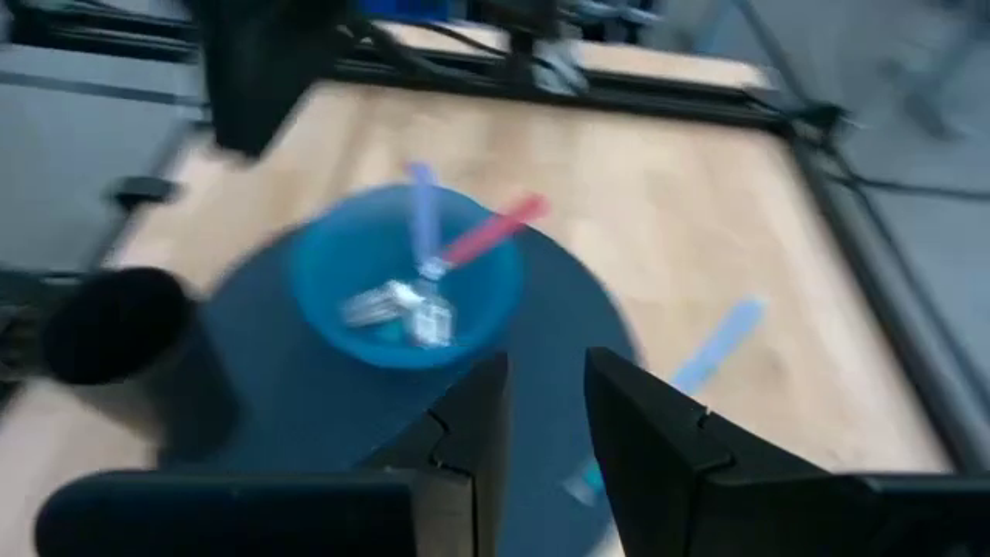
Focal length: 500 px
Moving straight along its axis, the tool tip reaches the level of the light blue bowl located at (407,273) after 32.9 cm.
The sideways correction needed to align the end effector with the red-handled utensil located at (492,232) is 1.4 cm to the left.
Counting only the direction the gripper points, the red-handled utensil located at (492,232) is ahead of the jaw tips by 30.2 cm.
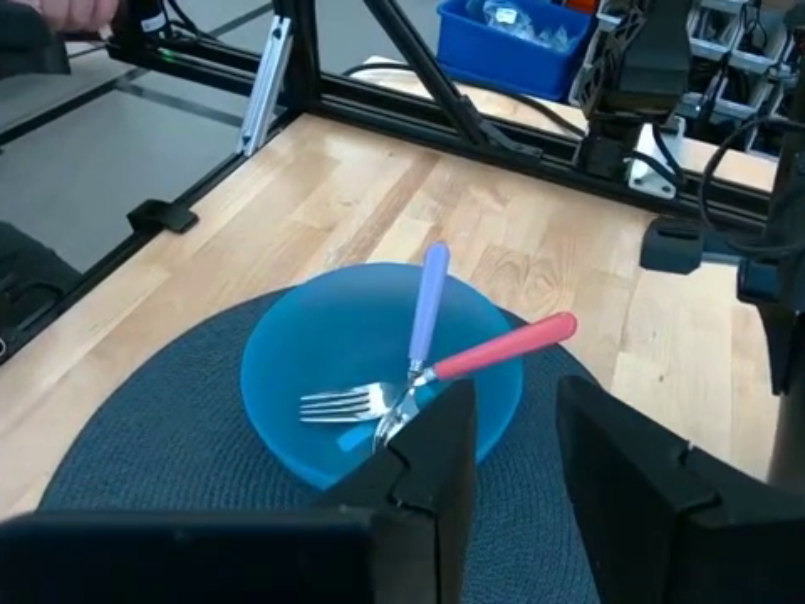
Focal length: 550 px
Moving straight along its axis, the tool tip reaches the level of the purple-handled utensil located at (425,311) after 25.4 cm.
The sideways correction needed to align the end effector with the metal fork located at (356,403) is 8.3 cm to the left.
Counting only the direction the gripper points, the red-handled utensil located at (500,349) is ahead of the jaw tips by 21.8 cm.
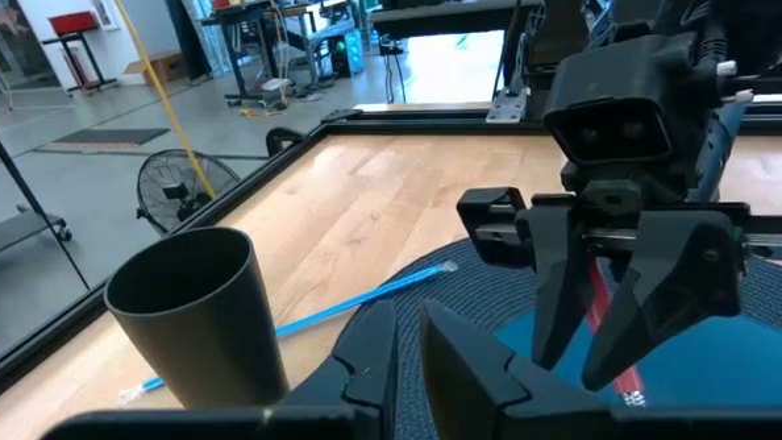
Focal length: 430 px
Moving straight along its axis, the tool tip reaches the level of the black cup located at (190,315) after 7.5 cm.
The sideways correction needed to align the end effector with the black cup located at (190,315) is 9.0 cm to the left.
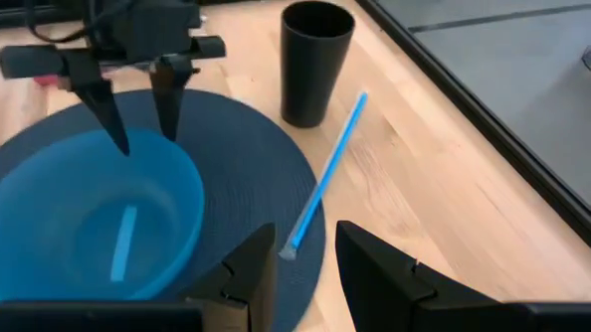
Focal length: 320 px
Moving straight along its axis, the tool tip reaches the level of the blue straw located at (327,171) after 25.3 cm.
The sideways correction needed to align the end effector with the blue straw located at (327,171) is 5.1 cm to the right.
